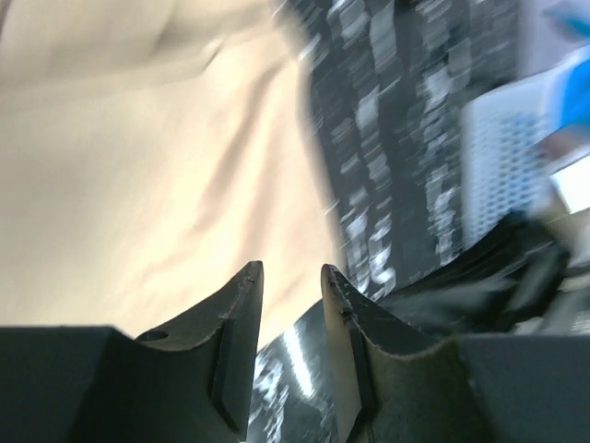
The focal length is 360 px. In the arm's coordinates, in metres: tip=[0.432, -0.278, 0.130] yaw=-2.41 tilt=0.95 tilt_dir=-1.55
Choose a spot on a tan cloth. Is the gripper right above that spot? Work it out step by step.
Tan cloth: at (160, 163)
Where the gripper would land: (179, 229)
Error right in the image ≈ -0.011 m
Error up in the image ≈ 0.040 m
Image right, in the arm's axes = (cos(yaw), sin(yaw)) = (cos(-2.41), sin(-2.41)) = (-0.744, -0.668)
Image up, in the arm's axes = (-sin(yaw), cos(yaw)) = (0.668, -0.744)
Move = error right × image right + error up × image up = -0.011 × (-0.744, -0.668) + 0.040 × (0.668, -0.744) = (0.035, -0.022) m
Goal = tip + move = (0.432, -0.278) + (0.035, -0.022) = (0.467, -0.300) m
Length of the move = √(0.035² + (-0.022)²) = 0.041 m
Lined up (within 0.02 m)? 0.041 ≥ 0.02, so no
